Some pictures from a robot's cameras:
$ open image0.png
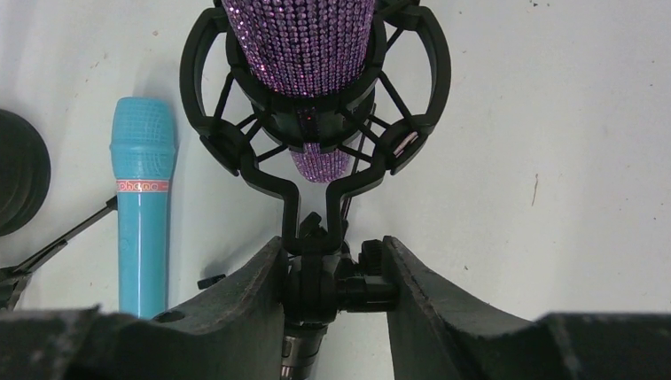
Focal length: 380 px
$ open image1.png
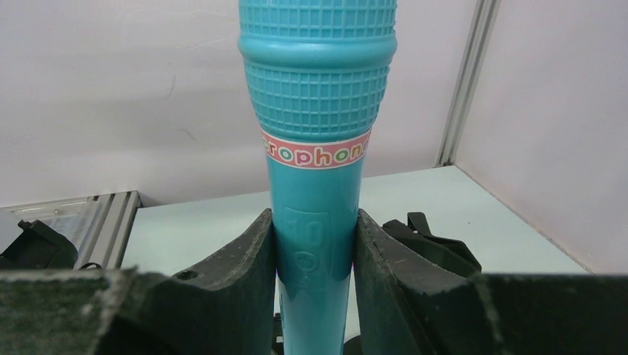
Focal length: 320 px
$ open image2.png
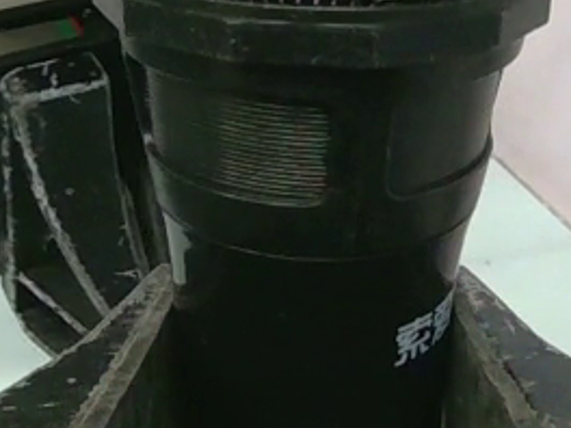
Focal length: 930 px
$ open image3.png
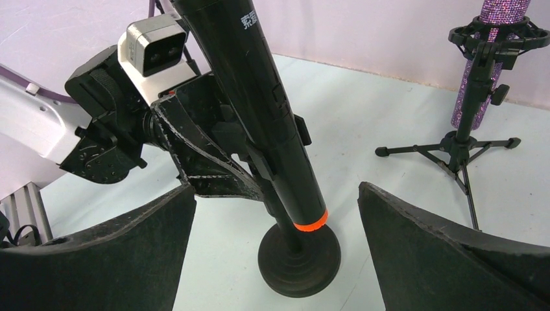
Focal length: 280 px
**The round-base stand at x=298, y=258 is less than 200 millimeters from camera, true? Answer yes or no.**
No.

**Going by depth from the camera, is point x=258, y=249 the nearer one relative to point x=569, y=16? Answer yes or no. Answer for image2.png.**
Yes.

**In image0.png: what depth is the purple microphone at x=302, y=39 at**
About 99 millimeters.

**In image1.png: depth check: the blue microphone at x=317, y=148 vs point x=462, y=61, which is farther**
Point x=462, y=61.

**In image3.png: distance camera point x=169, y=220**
About 112 millimeters.

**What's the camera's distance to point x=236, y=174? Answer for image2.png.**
About 99 millimeters.

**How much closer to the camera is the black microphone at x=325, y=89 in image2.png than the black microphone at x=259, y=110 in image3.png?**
80 millimeters.

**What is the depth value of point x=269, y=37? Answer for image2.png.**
About 87 millimeters.

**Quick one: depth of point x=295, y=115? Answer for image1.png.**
About 80 millimeters.

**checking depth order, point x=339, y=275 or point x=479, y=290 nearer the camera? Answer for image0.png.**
Point x=339, y=275.

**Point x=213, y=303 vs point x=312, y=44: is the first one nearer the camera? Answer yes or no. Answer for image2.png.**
No.

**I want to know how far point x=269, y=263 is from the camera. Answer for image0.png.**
About 110 millimeters.

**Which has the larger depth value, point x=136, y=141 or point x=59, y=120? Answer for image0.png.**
Point x=59, y=120.

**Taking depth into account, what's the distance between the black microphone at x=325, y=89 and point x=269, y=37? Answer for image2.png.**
About 8 millimeters.

